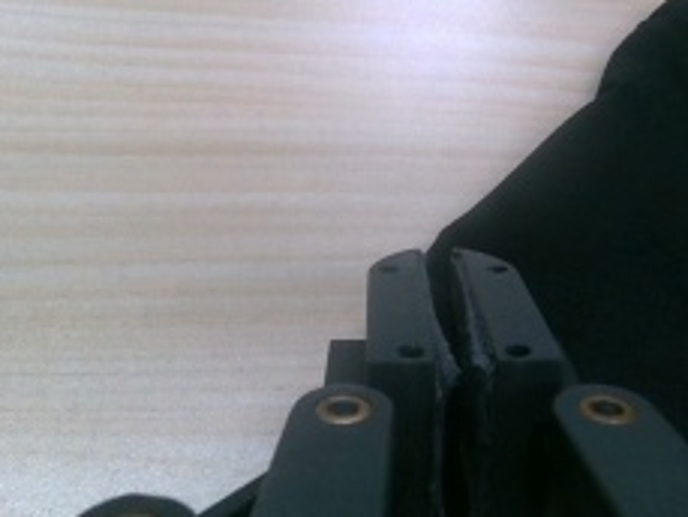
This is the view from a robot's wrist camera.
How far into the scene is point (166, 154), counting from the camera in centimeters? No need to be exact. Say it as you would aloud. Fifteen centimetres
How far does point (46, 175) lie from the point of view of this shot in centimeters? No need to be exact. Say it as you would aloud. Fifteen centimetres
Which of point (229, 124) or point (55, 290) is the shorter distance from the camera? Point (55, 290)
